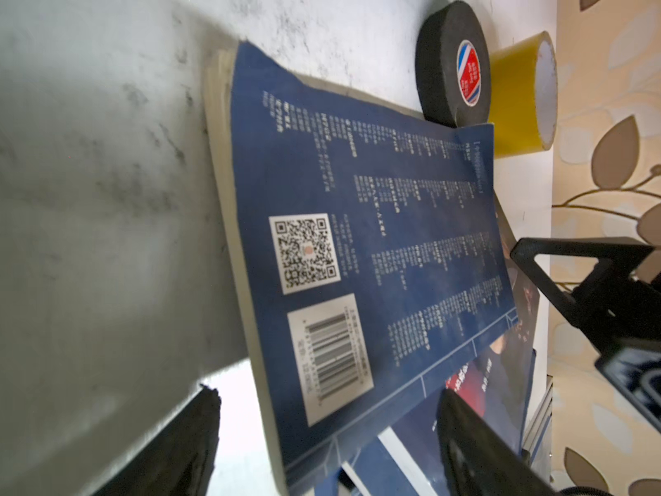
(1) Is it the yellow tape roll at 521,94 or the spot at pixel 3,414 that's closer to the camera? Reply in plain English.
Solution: Of the two, the yellow tape roll at 521,94 and the spot at pixel 3,414, the one nearest the camera is the spot at pixel 3,414.
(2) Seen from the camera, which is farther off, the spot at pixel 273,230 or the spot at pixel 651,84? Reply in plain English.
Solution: Given the spot at pixel 273,230 and the spot at pixel 651,84, the farther one from the lens is the spot at pixel 651,84.
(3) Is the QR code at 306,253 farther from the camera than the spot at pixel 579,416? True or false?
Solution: False.
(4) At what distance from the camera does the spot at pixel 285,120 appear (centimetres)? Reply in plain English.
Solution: The camera sees the spot at pixel 285,120 at a depth of 10.3 cm.
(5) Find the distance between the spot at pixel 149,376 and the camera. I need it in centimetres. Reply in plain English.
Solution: The spot at pixel 149,376 sits 9.1 cm from the camera.
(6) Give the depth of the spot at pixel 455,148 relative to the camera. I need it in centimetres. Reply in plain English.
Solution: In camera coordinates, the spot at pixel 455,148 has a depth of 18.5 cm.
